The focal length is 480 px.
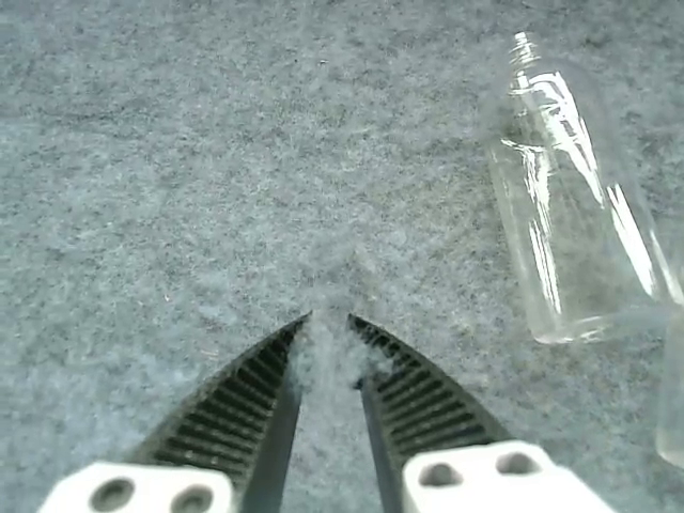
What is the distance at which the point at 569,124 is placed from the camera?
159 millimetres

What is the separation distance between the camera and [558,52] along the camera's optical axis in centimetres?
21.1

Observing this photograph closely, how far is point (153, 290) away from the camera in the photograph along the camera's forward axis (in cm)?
17.5

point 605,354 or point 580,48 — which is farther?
point 580,48

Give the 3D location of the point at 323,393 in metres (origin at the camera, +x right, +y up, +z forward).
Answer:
(-0.006, -0.045, 0.159)

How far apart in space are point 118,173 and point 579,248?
179 millimetres

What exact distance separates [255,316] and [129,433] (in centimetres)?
5.4

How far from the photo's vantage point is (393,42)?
0.216 m

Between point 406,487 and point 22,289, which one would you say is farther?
point 22,289

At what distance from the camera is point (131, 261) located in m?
0.180

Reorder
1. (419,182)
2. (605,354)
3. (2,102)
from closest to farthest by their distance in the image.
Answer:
1. (605,354)
2. (419,182)
3. (2,102)

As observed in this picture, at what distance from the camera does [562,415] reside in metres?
0.155

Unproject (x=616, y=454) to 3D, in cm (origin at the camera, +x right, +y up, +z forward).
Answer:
(8.5, -6.2, 15.0)

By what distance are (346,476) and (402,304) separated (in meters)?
0.058

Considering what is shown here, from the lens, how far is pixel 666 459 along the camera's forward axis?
0.149 m

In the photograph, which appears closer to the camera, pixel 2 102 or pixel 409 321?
pixel 409 321

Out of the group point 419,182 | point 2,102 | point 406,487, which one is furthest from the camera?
point 2,102

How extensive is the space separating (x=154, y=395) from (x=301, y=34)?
6.45 inches

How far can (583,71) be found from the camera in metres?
0.207

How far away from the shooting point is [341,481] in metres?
0.149

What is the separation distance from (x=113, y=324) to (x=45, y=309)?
27 mm

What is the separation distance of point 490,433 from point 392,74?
0.545 ft

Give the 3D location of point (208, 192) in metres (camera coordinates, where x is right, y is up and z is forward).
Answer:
(-0.052, 0.025, 0.190)
